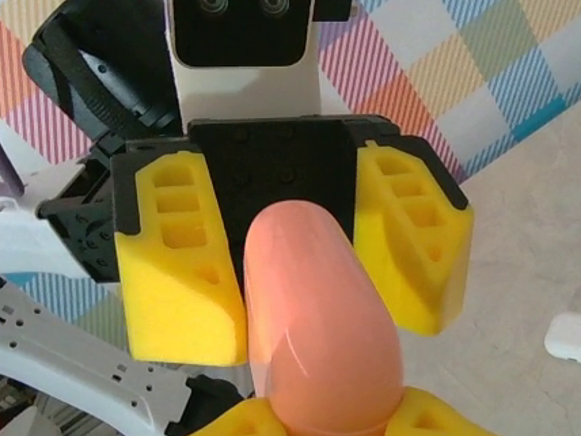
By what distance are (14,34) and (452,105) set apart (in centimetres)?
55.6

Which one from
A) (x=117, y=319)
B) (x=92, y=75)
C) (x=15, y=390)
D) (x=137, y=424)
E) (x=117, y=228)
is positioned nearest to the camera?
(x=117, y=228)

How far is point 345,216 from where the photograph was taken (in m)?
0.178

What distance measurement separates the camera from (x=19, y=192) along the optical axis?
319 millimetres

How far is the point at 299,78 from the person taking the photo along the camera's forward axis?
0.181 meters

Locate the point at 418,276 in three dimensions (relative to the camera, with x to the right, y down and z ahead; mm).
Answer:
(33, 15, 134)

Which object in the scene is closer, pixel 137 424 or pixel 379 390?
pixel 379 390

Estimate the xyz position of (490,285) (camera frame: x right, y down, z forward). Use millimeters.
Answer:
(216, 73, 561)

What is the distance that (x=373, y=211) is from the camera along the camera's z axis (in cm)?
15.3

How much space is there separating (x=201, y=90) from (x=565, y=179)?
1.808 feet

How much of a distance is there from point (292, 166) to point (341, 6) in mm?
55

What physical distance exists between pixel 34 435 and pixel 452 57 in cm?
85.1

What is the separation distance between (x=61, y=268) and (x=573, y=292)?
17.31 inches

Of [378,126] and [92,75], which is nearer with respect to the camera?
[378,126]

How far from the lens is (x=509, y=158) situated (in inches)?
27.52

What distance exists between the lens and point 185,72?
0.560 ft

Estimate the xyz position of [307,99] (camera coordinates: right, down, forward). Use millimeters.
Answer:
(6, -42, 189)

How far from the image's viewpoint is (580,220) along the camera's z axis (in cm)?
54.5

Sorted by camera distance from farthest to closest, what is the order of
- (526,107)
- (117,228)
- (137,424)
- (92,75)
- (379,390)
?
1. (526,107)
2. (137,424)
3. (92,75)
4. (117,228)
5. (379,390)

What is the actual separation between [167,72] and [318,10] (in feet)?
0.317

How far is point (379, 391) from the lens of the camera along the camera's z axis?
0.079 m

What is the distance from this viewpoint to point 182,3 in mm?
153

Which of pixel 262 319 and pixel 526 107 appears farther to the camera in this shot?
pixel 526 107
